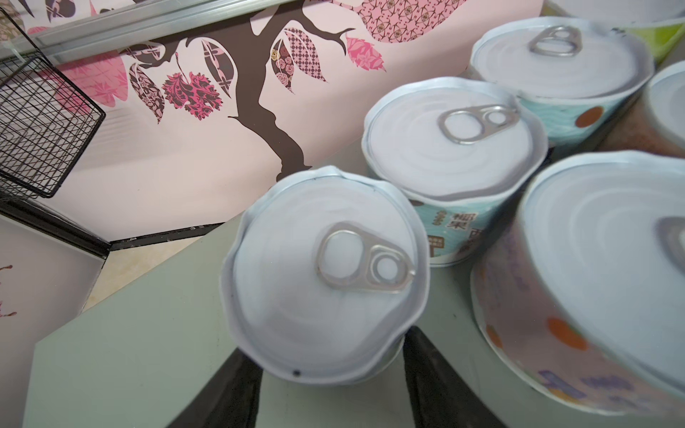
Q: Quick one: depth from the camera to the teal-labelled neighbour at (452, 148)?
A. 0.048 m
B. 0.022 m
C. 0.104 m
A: C. 0.104 m
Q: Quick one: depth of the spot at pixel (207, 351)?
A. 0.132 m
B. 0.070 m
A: A. 0.132 m
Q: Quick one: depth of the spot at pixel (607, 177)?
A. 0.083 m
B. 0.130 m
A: A. 0.083 m
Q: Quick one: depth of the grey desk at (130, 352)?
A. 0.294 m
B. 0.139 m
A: B. 0.139 m
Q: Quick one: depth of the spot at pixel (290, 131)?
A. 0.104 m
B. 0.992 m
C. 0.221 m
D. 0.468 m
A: D. 0.468 m
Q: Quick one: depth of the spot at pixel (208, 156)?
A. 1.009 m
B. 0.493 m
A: B. 0.493 m
